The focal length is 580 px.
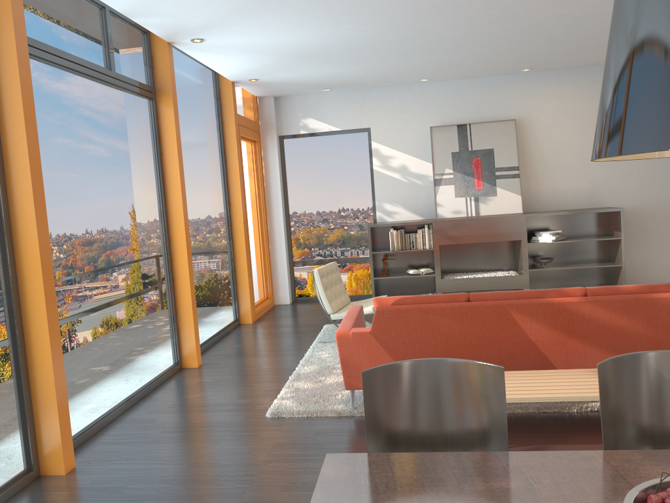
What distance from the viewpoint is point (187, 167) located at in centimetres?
629

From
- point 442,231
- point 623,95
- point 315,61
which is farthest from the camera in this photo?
point 442,231

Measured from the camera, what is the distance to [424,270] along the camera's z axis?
26.9ft

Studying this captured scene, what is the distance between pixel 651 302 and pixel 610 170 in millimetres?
5118

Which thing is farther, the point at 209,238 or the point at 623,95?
the point at 209,238

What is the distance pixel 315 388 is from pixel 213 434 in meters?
1.01

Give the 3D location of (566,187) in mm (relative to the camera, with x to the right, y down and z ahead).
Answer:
(3341, -846, 8356)

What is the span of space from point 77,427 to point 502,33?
5.35m

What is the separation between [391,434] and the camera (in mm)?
2032

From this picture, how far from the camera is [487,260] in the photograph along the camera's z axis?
26.1 ft

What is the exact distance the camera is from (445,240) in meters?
7.98

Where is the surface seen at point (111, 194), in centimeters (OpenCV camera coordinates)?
(-180, -42, 468)

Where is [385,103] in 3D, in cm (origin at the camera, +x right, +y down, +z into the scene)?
(75, -211, 859)

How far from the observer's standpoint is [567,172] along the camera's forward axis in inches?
328

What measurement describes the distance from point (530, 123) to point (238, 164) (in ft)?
13.8

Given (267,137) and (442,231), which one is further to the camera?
(267,137)

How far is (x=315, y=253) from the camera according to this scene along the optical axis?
901cm

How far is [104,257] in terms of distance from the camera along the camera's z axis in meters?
4.51

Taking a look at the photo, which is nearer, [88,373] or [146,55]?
[88,373]

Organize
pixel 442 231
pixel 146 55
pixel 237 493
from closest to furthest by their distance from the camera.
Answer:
1. pixel 237 493
2. pixel 146 55
3. pixel 442 231

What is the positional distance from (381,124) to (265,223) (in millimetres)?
2269

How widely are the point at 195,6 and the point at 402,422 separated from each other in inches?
150

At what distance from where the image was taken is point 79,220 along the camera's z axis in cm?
420
